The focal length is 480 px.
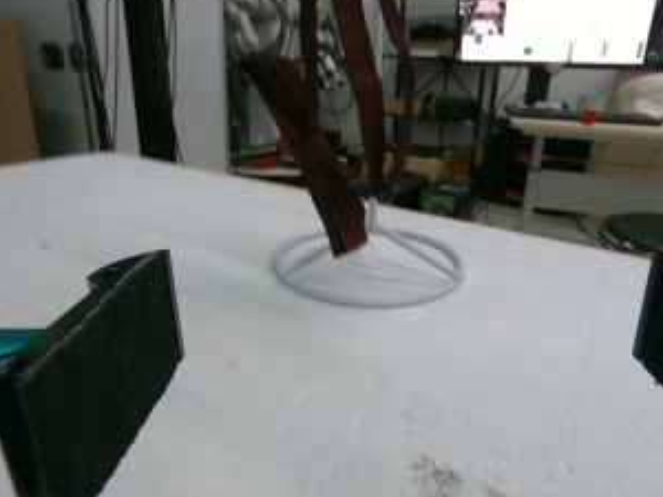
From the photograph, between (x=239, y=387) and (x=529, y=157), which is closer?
(x=239, y=387)

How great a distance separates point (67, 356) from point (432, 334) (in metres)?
0.221

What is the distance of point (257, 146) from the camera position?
10.614 ft

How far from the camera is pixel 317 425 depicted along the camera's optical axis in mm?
195

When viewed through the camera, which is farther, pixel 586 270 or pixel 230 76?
pixel 230 76

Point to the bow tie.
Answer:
[319,173]

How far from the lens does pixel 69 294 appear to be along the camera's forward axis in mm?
296

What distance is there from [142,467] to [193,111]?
2.633m

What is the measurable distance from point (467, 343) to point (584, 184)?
172.0 cm

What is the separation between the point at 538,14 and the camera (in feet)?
5.030

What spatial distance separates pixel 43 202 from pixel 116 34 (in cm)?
127.7

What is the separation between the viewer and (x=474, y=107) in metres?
2.958

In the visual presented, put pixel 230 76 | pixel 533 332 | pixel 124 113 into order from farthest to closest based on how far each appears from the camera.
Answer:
1. pixel 230 76
2. pixel 124 113
3. pixel 533 332

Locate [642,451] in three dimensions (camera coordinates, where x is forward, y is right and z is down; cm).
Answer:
(18.2, 12.2, 8.0)

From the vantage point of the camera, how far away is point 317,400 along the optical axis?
209 mm

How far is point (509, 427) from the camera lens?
7.65 inches

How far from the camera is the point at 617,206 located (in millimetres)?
1704

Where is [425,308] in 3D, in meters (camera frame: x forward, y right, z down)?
(0.288, 0.057, 0.036)
